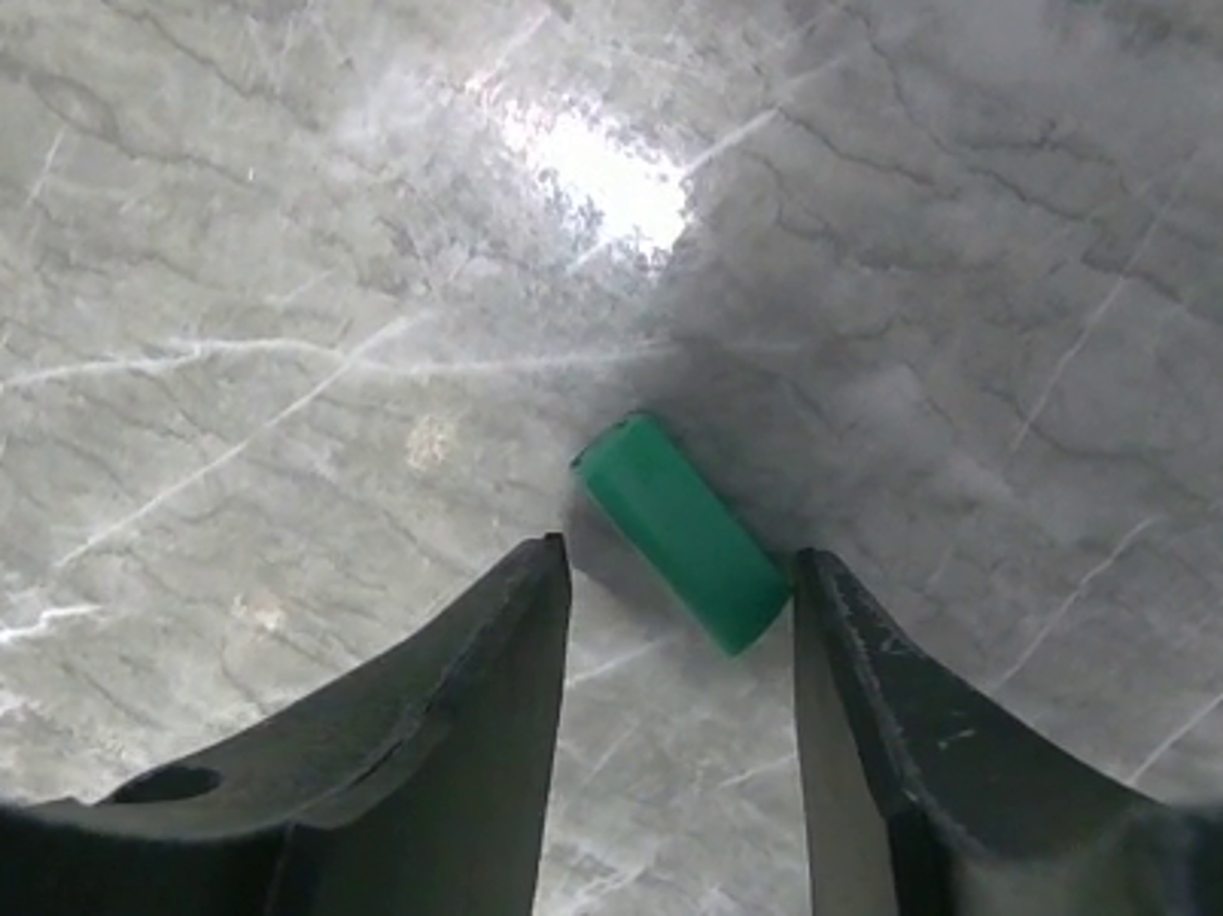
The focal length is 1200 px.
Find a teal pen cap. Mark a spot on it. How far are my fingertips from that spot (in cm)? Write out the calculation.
Where the fingertips would meet: pixel (681, 572), depth ≈ 14.9 cm
Teal pen cap: pixel (679, 531), depth ≈ 14.7 cm
Forward = object depth - fingertip depth = 14.7 - 14.9 = -0.2 cm
Right of the fingertips ≈ 0.0 cm
Down from the fingertips ≈ -0.5 cm
Total distance = √(forward² + right² + down²) = √((-0.2)² + 0.0² + (-0.5)²) = 0.5 cm
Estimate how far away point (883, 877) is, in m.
0.066
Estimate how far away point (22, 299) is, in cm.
15.8
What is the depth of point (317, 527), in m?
0.164
